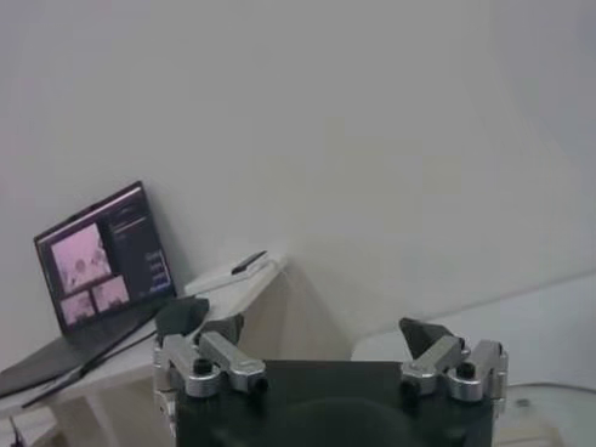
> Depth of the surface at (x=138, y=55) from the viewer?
775 millimeters.
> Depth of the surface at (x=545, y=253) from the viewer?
620 millimeters.
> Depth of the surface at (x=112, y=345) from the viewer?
624 millimeters.
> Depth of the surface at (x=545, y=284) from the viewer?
627 millimeters.
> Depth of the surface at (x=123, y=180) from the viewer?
851 millimeters.
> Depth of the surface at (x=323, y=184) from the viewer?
712 millimeters.
